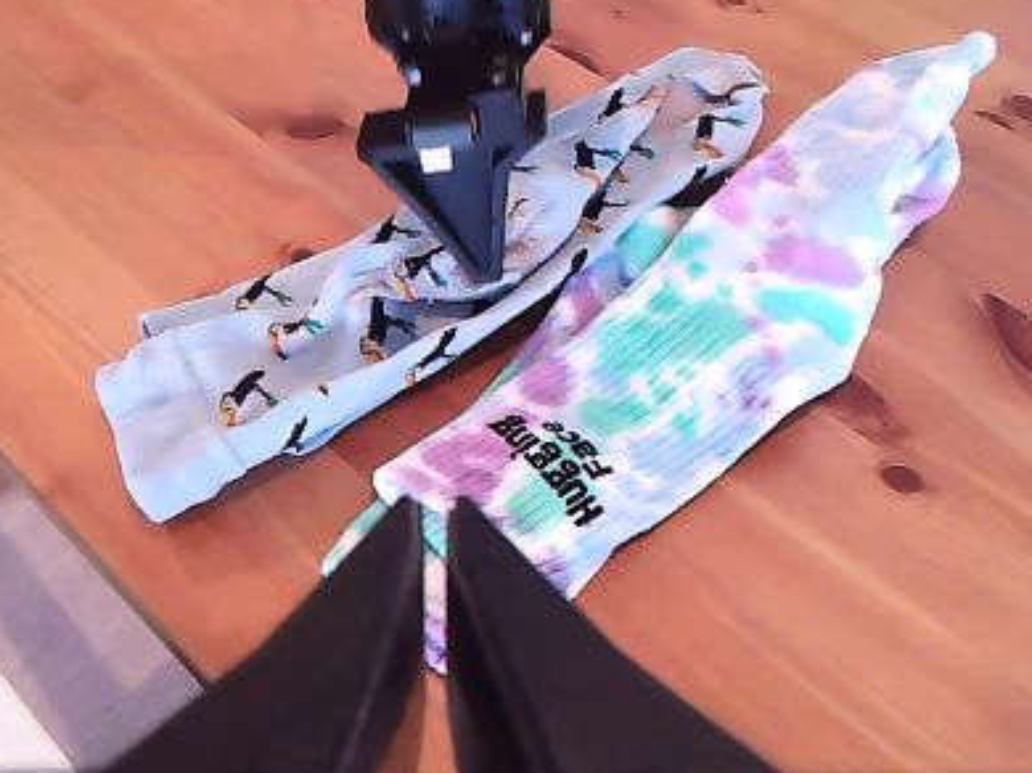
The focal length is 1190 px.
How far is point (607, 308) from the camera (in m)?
0.456
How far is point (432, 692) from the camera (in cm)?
37.9
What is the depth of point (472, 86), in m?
0.369
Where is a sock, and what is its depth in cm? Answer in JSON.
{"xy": [242, 377], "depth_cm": 44.7}
